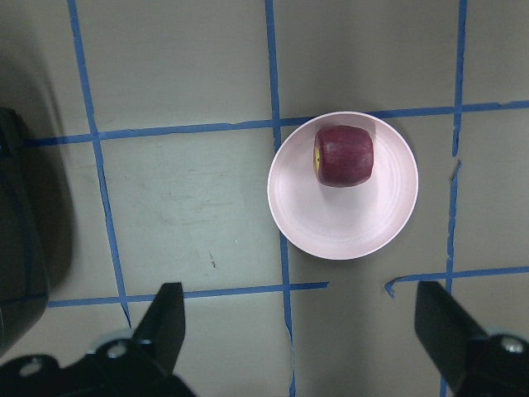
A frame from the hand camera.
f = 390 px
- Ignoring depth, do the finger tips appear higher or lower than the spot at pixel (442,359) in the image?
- higher
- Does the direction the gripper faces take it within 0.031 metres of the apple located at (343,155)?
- no
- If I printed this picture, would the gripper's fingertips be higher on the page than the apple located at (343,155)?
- no
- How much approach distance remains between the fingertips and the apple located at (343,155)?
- 0.29 metres
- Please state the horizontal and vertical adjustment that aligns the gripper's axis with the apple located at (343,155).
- right 0.06 metres, up 0.03 metres
